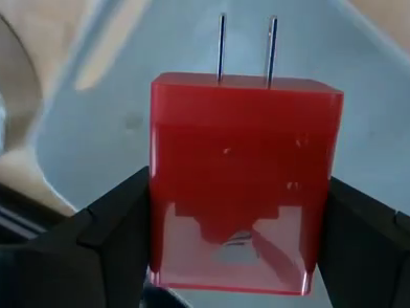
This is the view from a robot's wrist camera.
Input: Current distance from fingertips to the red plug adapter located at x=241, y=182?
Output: 2.7 centimeters away.
